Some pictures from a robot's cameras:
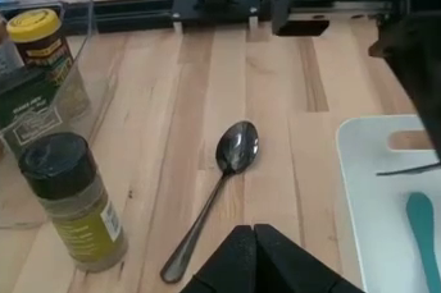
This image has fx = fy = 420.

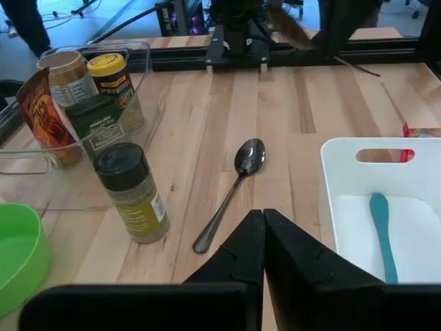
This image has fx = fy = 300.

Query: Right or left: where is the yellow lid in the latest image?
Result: Left
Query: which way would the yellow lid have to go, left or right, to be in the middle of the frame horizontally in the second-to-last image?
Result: Right
